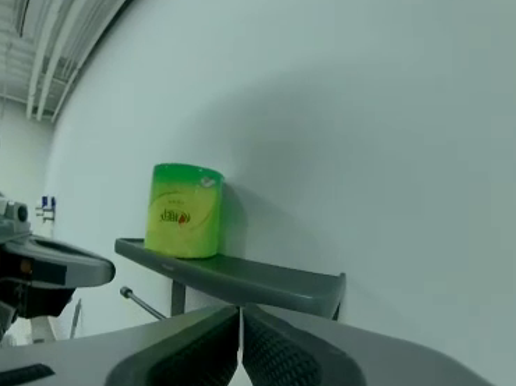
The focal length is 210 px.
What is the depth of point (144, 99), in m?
0.500
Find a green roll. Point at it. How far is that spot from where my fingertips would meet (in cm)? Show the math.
Where the fingertips would meet: pixel (230, 300), depth ≈ 10.7 cm
Green roll: pixel (184, 195), depth ≈ 22.0 cm
Ahead = object depth - fingertip depth = 22.0 - 10.7 = 11.3 cm
Right of the fingertips ≈ -5.6 cm
Down from the fingertips ≈ -5.9 cm
Distance = √(ahead² + right² + down²) = √(11.3² + (-5.6)² + (-5.9)²) = 13.9 cm
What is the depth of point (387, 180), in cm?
17.7
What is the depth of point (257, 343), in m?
0.085
